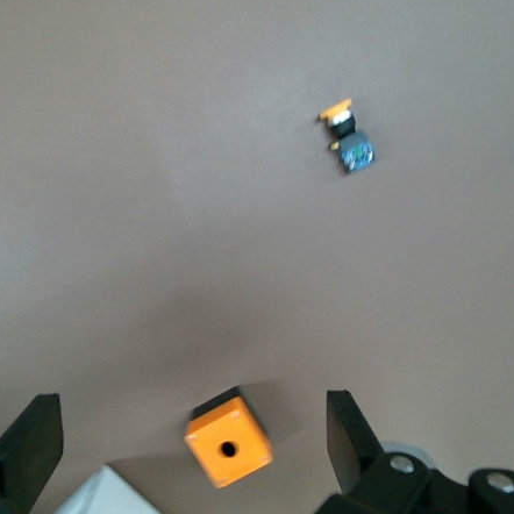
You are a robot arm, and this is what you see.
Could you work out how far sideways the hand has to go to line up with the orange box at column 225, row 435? Right: 1.6 cm.
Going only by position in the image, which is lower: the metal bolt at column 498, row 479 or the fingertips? The metal bolt at column 498, row 479.
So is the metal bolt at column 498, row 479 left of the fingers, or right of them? Right.
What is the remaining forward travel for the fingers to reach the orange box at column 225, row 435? 33.8 cm.
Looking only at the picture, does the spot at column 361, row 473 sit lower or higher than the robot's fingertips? Lower.
